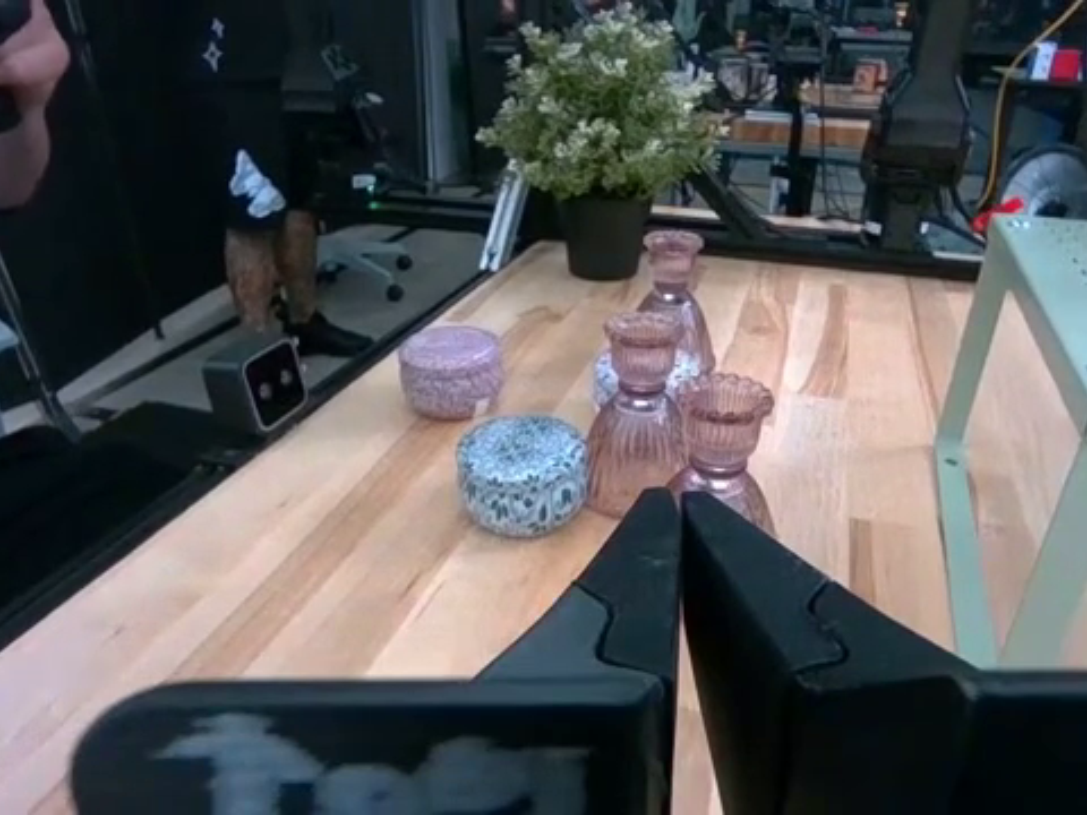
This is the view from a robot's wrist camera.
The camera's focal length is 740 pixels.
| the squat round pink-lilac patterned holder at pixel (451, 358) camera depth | 43 centimeters. |
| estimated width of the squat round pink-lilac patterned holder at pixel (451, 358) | 6 centimeters. |
